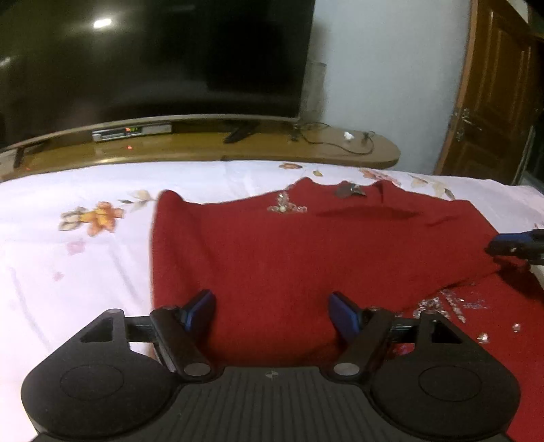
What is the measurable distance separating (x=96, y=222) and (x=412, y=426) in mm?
261

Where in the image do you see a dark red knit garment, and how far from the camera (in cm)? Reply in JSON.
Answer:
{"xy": [289, 245], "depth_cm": 17.8}

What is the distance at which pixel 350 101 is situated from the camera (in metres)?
0.976

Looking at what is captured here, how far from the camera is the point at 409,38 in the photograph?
78.4 centimetres

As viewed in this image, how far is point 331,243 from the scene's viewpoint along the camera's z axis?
18.3 centimetres

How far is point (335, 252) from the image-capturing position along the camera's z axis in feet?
0.576

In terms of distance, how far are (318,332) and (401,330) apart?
52 millimetres

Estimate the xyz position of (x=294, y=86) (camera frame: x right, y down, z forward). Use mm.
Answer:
(67, -451, 679)

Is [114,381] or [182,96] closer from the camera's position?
[114,381]

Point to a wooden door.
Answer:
(496, 88)

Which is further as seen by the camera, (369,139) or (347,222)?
(369,139)

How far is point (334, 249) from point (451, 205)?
0.221 metres

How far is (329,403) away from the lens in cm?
4.9

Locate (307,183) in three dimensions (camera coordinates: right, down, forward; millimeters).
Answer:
(38, -54, 266)

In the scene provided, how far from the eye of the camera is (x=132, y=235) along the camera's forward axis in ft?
0.648

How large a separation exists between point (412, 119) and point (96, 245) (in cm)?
136.5

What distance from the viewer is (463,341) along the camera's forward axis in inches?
2.45

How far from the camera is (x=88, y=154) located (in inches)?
22.98

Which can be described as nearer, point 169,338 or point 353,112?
point 169,338
